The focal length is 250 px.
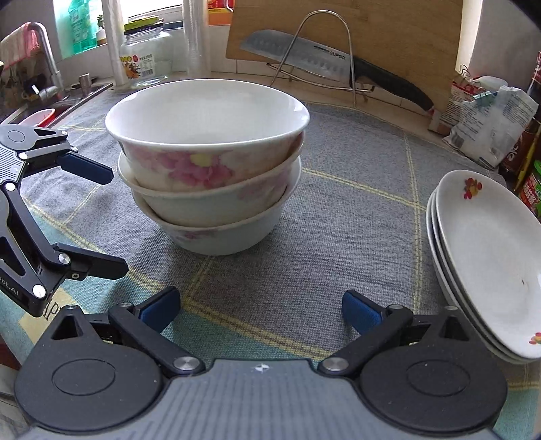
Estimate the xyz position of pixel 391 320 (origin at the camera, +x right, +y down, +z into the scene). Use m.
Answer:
(0.046, 0.031, 0.077)

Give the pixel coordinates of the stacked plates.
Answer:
(487, 264)

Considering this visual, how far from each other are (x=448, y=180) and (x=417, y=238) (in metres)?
0.058

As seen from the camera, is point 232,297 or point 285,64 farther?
point 285,64

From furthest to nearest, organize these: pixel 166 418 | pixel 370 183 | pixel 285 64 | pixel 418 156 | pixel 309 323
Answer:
1. pixel 285 64
2. pixel 418 156
3. pixel 370 183
4. pixel 309 323
5. pixel 166 418

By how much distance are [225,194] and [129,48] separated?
0.475m

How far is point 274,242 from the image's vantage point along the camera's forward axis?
0.180 meters

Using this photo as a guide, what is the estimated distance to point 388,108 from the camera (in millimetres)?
359

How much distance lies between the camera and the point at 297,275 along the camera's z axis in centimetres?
16.3

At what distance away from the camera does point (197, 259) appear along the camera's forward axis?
0.171 meters

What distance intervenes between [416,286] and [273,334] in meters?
0.109

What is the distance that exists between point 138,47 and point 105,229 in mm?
393

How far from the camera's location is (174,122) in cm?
15.7

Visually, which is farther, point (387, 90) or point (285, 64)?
point (285, 64)

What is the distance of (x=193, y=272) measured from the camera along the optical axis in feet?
0.537

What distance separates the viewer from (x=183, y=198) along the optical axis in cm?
10.4

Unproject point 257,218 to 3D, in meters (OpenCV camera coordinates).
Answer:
(-0.003, -0.007, 0.131)

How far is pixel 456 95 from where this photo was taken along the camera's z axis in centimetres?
26.6
